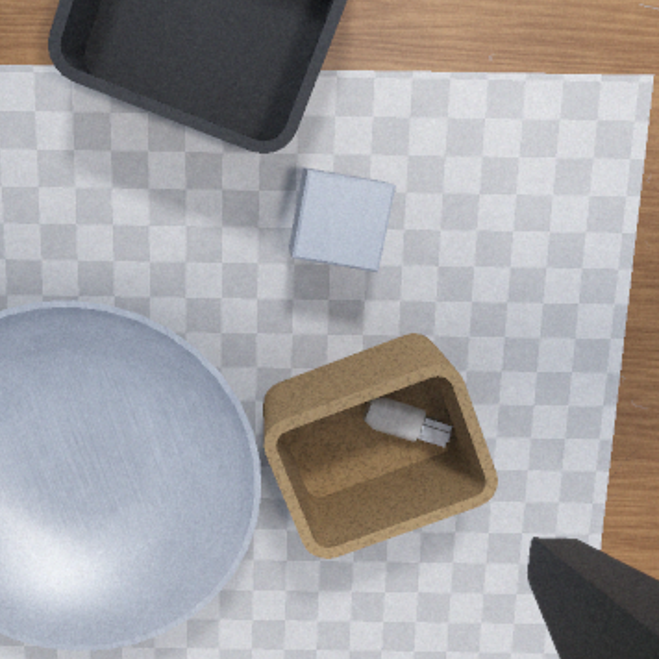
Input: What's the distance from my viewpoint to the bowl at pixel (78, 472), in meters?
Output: 0.417 m
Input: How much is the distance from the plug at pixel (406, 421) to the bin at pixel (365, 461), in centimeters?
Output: 3.4 cm
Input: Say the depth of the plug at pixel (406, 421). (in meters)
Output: 0.414 m
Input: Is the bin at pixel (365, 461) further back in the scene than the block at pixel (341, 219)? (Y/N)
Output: Y
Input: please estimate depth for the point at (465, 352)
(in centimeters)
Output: 42.4 cm
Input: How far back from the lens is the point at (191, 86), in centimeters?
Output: 37.8 cm
